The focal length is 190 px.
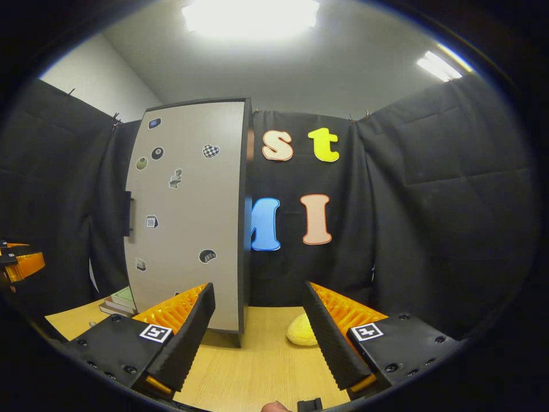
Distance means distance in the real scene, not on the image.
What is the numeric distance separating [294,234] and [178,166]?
2.454ft

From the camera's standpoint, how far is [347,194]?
1.032m

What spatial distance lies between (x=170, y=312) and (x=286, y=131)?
1.250 meters

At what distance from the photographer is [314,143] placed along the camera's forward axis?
1.116 meters

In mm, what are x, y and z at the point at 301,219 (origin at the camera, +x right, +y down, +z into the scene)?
(152, 86, 1031)

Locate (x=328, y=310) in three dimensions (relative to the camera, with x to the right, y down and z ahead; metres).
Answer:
(0.036, 0.074, 0.095)

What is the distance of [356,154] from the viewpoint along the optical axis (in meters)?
1.053

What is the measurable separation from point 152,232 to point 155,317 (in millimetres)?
439

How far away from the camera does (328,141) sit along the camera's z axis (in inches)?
43.97

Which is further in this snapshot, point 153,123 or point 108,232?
point 108,232

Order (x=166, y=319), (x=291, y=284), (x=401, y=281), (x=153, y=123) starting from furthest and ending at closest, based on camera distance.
(x=291, y=284), (x=401, y=281), (x=153, y=123), (x=166, y=319)

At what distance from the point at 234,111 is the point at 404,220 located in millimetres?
929

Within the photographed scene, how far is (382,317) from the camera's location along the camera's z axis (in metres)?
0.076

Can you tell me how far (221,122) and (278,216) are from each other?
672 mm

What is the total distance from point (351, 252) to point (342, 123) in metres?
0.987

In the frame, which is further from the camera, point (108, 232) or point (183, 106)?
point (108, 232)

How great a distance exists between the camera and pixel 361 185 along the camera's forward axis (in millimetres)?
1012

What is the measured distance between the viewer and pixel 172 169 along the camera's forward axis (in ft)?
1.478

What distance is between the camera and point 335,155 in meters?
1.096

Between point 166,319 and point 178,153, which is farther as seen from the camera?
point 178,153

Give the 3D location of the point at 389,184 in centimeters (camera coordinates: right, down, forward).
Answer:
(63.8, -13.7, 87.0)

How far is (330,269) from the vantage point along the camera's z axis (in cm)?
98.6

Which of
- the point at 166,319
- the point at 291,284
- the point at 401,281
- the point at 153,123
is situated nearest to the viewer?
the point at 166,319
